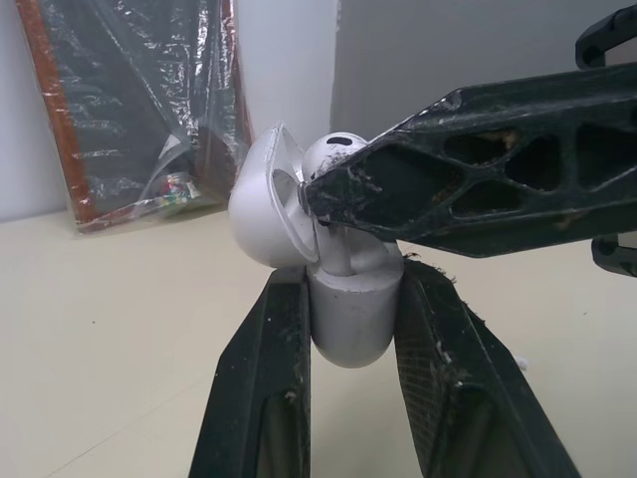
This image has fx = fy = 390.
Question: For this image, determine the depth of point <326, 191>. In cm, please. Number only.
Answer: 6.7

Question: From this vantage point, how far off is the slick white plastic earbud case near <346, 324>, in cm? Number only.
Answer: 8.0

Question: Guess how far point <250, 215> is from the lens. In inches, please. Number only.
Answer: 2.9

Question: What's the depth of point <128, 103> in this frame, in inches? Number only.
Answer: 18.2

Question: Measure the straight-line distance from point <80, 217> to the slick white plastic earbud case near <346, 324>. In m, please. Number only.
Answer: 0.458

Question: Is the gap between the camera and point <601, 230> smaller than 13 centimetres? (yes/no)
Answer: yes

